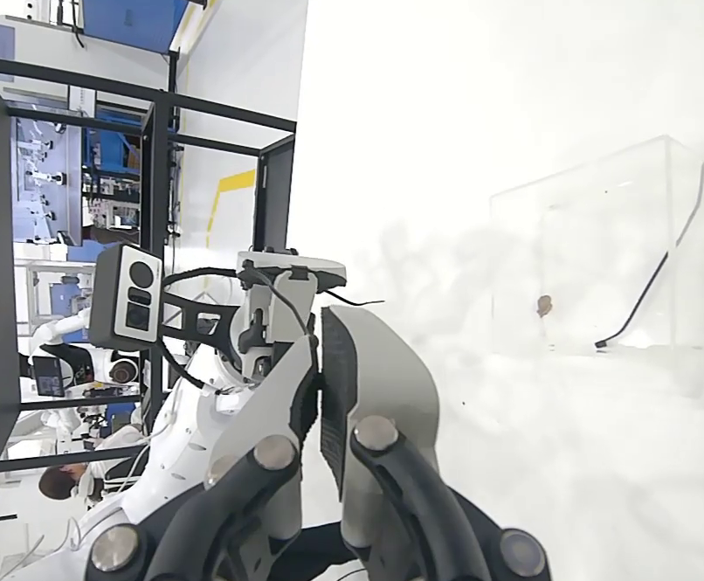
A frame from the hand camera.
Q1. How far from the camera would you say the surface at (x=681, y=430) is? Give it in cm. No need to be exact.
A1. about 20cm

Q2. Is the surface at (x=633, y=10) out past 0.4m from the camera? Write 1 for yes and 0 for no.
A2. 0

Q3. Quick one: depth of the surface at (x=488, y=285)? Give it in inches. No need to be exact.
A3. about 12in

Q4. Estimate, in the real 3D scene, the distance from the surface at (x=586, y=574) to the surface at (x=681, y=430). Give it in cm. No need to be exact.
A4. about 11cm

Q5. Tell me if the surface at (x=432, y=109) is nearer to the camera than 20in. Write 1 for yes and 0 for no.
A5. 1

